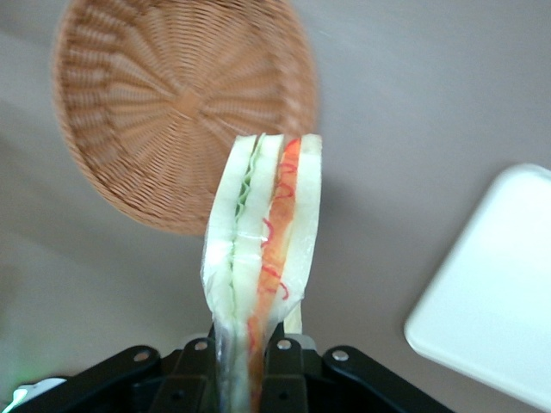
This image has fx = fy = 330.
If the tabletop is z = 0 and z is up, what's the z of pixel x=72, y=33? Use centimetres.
approx. 4.8 centimetres
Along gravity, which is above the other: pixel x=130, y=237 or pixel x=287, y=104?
pixel x=287, y=104
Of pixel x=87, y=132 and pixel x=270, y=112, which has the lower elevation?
pixel x=270, y=112
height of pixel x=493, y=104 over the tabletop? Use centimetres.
approx. 0.0 centimetres
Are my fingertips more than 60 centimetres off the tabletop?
no
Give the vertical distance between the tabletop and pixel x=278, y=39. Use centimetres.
approx. 3.2 centimetres
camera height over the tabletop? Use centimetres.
approx. 40.1 centimetres
